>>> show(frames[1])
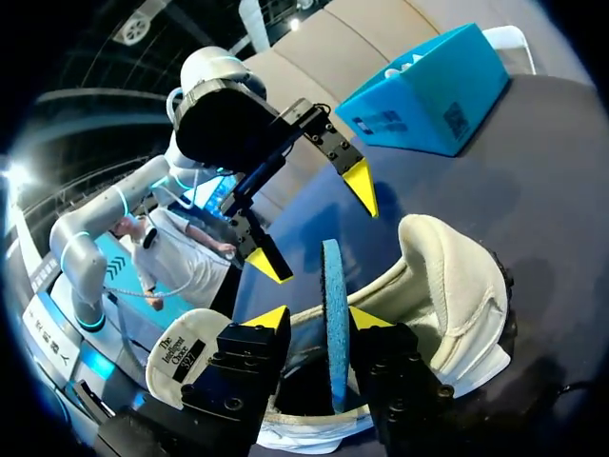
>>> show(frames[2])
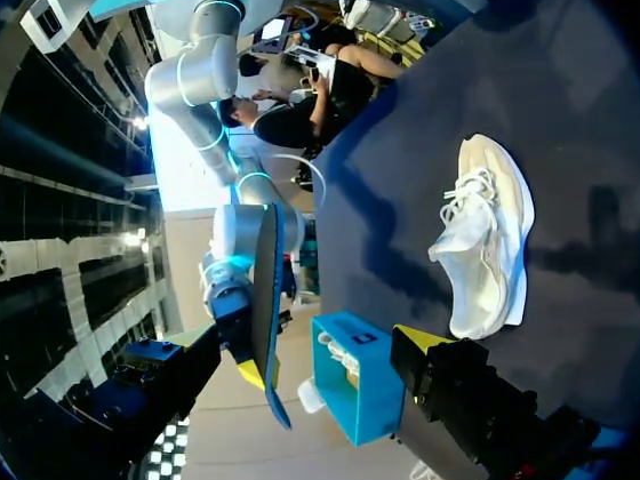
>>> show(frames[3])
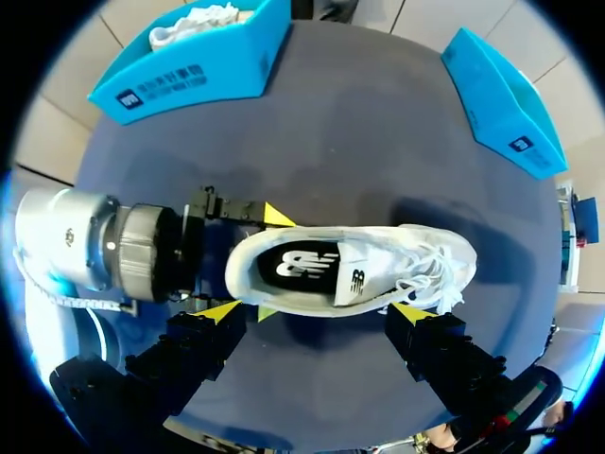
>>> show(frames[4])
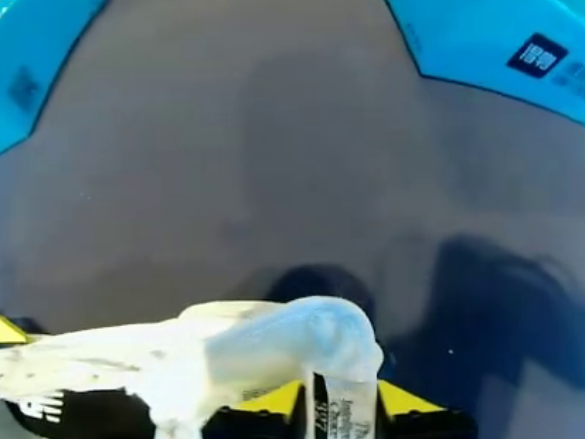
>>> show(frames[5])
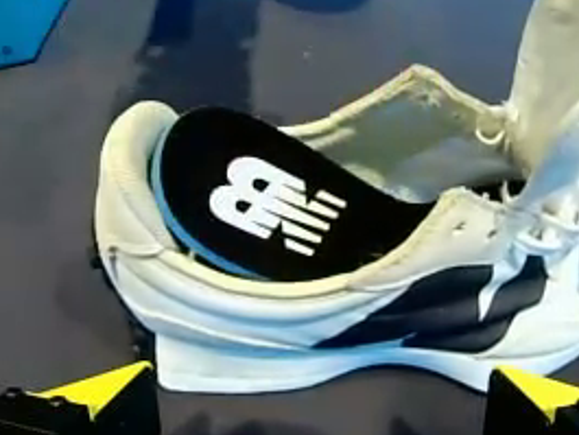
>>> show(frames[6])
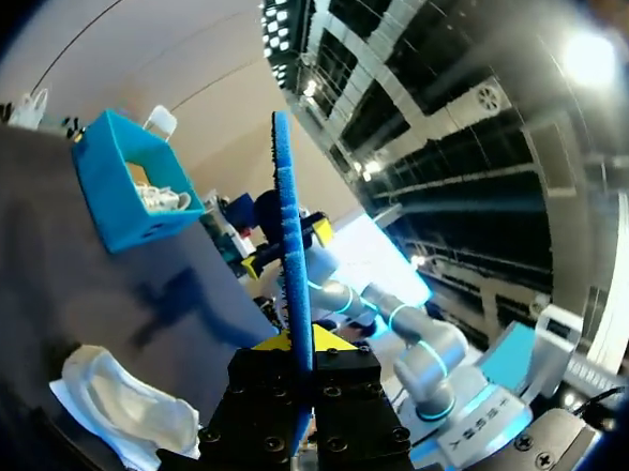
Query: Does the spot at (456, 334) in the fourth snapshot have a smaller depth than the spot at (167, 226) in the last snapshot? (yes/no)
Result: yes
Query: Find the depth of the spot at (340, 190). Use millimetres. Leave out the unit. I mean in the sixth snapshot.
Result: 2492
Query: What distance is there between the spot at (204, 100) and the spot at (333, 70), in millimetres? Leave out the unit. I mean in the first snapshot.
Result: 2236
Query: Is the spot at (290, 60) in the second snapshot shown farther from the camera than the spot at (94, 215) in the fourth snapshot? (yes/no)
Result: yes
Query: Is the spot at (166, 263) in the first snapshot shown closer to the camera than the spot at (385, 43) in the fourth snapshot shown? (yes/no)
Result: no
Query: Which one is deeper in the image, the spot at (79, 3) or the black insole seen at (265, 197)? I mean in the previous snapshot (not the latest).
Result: spot at (79, 3)
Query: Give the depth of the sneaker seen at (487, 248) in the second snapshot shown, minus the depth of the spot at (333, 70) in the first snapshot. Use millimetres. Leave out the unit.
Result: -1372
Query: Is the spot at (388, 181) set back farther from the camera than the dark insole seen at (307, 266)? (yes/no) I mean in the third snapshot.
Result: yes
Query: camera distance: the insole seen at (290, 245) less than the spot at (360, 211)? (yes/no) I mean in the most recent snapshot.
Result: yes
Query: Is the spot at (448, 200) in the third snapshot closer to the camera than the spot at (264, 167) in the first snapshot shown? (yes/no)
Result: no
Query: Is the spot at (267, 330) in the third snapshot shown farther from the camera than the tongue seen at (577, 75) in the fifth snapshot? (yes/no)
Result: yes
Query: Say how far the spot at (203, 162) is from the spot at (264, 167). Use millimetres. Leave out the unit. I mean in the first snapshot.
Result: 55
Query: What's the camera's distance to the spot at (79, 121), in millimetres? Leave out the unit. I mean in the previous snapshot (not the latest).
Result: 308
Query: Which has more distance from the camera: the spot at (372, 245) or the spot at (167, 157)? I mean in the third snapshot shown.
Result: spot at (167, 157)
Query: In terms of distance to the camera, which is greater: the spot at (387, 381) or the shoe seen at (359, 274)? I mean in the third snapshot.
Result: spot at (387, 381)
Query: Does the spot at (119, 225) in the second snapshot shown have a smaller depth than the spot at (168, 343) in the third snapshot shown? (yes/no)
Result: no
